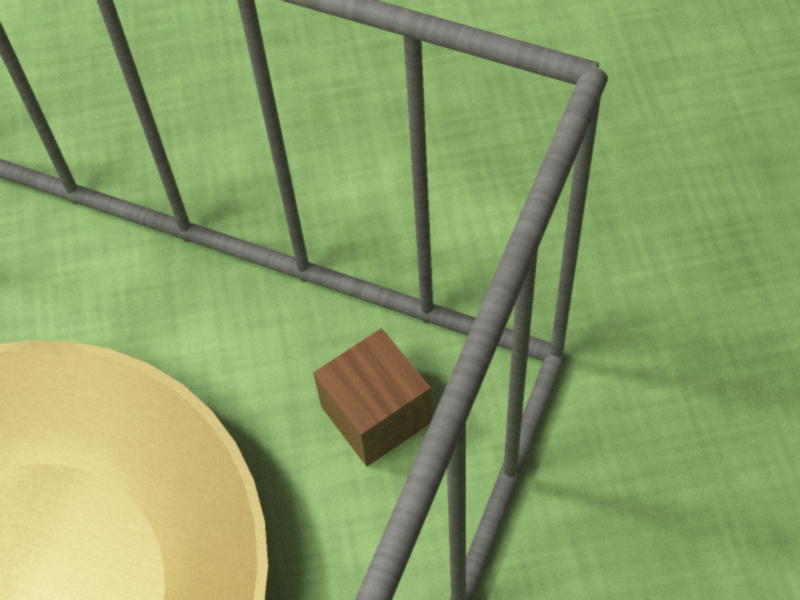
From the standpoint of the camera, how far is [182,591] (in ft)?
1.284

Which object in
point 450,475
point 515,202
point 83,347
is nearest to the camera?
point 450,475

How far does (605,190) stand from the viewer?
465mm

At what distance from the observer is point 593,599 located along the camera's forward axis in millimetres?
392

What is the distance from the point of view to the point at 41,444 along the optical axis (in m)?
0.418

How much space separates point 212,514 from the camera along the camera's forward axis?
39.4 centimetres

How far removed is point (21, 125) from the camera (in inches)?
19.32

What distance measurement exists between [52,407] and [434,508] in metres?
0.128

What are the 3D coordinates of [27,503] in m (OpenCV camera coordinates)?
(-0.119, 0.065, 0.411)

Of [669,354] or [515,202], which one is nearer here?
[669,354]

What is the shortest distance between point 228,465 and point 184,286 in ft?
0.276

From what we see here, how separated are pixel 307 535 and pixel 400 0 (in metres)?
0.224

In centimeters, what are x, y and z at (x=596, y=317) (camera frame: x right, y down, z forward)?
(6.7, 0.6, 43.9)

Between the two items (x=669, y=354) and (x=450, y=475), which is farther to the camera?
(x=669, y=354)

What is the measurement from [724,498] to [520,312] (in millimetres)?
134

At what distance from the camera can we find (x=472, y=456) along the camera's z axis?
41.6 cm

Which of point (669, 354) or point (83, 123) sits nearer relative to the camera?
point (669, 354)

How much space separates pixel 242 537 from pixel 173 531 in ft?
0.096

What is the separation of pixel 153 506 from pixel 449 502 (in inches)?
5.32

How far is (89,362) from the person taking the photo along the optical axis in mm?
414

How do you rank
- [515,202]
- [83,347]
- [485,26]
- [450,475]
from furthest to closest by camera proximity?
1. [485,26]
2. [515,202]
3. [83,347]
4. [450,475]

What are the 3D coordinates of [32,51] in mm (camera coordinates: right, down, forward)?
(-146, -98, 509)

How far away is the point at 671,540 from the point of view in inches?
15.74
